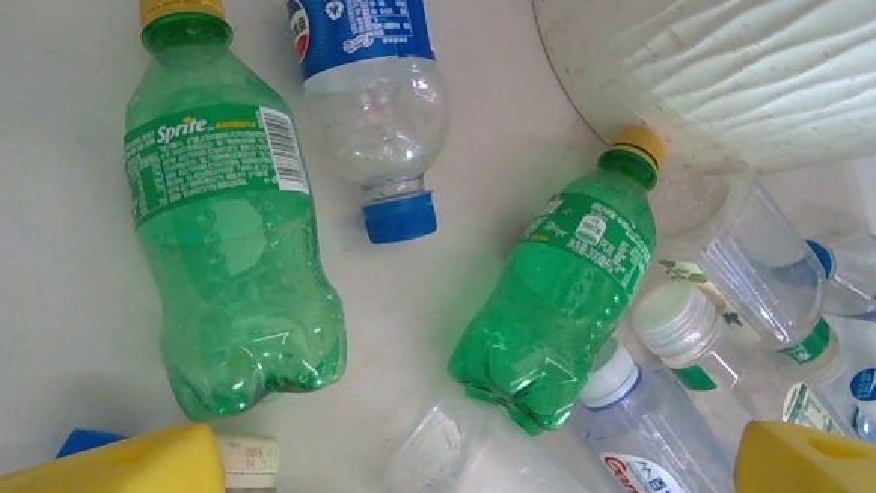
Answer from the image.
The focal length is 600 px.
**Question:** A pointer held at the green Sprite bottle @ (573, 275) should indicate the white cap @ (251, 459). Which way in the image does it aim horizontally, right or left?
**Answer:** left

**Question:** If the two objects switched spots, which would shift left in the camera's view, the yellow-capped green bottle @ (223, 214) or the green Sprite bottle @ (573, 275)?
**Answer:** the green Sprite bottle

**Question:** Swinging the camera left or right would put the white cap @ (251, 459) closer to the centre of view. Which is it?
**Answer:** left

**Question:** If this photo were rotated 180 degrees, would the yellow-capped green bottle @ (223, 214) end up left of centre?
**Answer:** no

